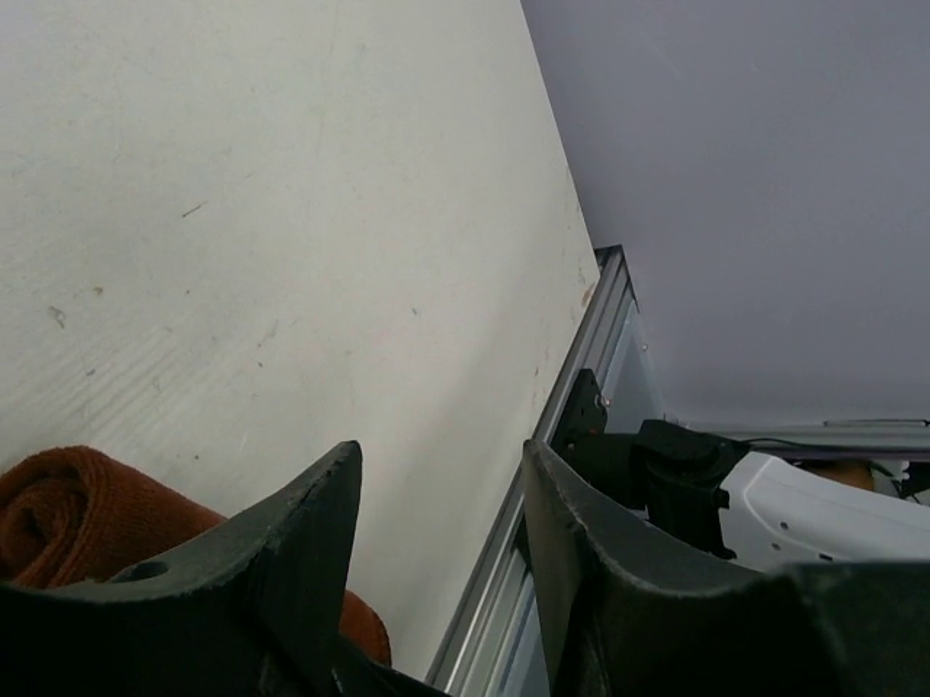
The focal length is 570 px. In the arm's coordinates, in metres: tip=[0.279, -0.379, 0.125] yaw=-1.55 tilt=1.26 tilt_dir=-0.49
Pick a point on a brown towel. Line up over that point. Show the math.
Brown towel: pixel (82, 516)
Going straight down, the gripper lands at: (192, 440)
Error right in the picture ~ -0.048 m
Error up in the picture ~ -0.020 m
Picture right, in the arm's axes = (cos(yaw), sin(yaw)) = (cos(-1.55), sin(-1.55)) = (0.021, -1.000)
Picture up, in the arm's axes = (-sin(yaw), cos(yaw)) = (1.000, 0.021)
Move = error right * picture right + error up * picture up = -0.048 * (0.021, -1.000) + (-0.020) * (1.000, 0.021) = (-0.021, 0.048) m
Goal = tip + move = (0.279, -0.379) + (-0.021, 0.048) = (0.258, -0.331) m
Distance to move = sqrt((-0.021)**2 + 0.048**2) = 0.052 m
Already lined up (within 0.02 m)? 0.052 >= 0.02, so no
